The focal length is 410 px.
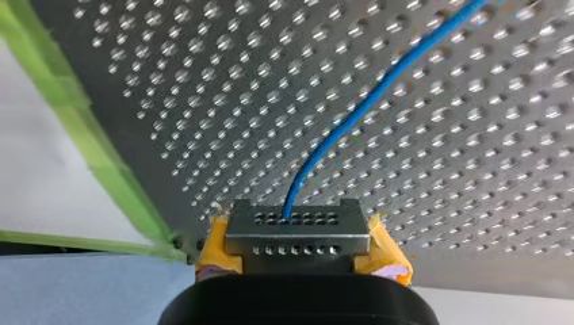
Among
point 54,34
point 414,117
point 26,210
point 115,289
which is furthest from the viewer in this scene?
point 115,289

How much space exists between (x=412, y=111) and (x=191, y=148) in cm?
17.2

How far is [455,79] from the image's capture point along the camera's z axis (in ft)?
0.750

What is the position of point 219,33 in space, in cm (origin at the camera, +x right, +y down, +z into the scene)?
(-4.1, -8.4, 24.5)

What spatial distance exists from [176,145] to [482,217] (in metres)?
0.240

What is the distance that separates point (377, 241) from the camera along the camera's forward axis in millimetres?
122

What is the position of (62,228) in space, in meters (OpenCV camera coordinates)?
(-0.272, 0.065, 0.493)

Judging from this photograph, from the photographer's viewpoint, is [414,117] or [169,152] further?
[169,152]

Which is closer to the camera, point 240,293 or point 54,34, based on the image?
point 240,293

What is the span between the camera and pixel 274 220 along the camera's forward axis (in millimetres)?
122

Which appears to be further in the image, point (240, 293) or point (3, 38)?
point (3, 38)

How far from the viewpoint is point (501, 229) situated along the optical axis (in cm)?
30.3

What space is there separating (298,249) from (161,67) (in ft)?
0.662

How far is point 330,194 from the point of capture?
0.325m

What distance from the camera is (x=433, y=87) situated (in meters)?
0.236

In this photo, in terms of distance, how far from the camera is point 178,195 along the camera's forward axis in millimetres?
379

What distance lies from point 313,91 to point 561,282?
25.9cm

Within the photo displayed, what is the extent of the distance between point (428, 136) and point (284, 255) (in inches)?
6.90

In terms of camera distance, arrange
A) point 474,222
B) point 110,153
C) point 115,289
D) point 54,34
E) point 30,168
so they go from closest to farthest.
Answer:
point 54,34 < point 474,222 < point 110,153 < point 30,168 < point 115,289

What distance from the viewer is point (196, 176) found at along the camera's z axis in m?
0.350

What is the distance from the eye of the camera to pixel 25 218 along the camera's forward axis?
501 millimetres

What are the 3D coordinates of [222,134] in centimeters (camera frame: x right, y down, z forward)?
(-5.0, -3.0, 31.0)

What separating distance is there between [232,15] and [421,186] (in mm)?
172
